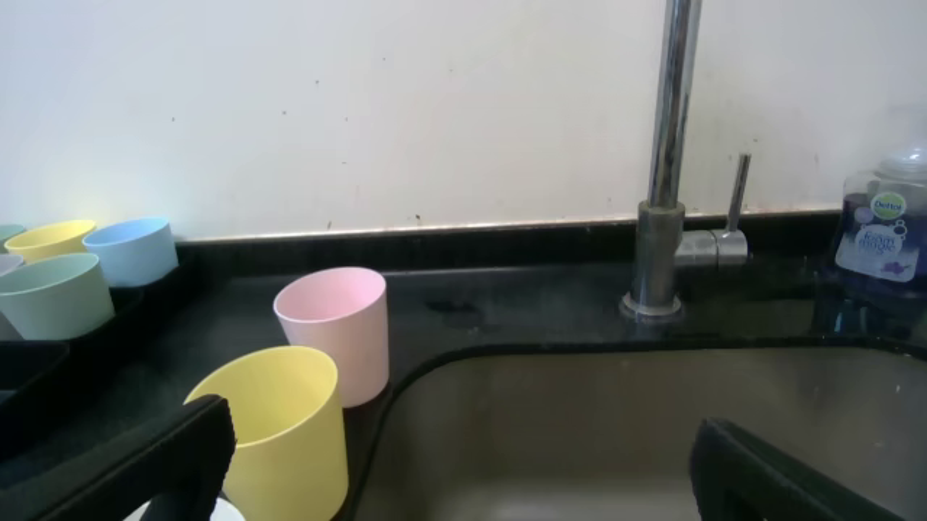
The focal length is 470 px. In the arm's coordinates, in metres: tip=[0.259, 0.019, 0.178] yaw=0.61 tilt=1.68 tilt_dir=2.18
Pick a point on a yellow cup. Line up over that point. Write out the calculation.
Yellow cup: pixel (284, 485)
Where the gripper would land: below the image
Gap right in the image ≈ -0.103 m
Gap up in the image ≈ 0.066 m
Image right, in the arm's axes = (cos(yaw), sin(yaw)) = (cos(0.61), sin(0.61)) = (0.820, 0.573)
Image up, in the arm's axes = (-sin(yaw), cos(yaw)) = (-0.573, 0.820)
Move = gap right × image right + gap up × image up = -0.103 × (0.820, 0.573) + 0.066 × (-0.573, 0.820) = (-0.122, -0.005) m
New position = tip + move = (0.259, 0.019) + (-0.122, -0.005) = (0.137, 0.014) m
Distance to move = √((-0.122)² + (-0.005)²) = 0.122 m
Already lined up (within 0.02 m)? 0.122 ≥ 0.02, so no
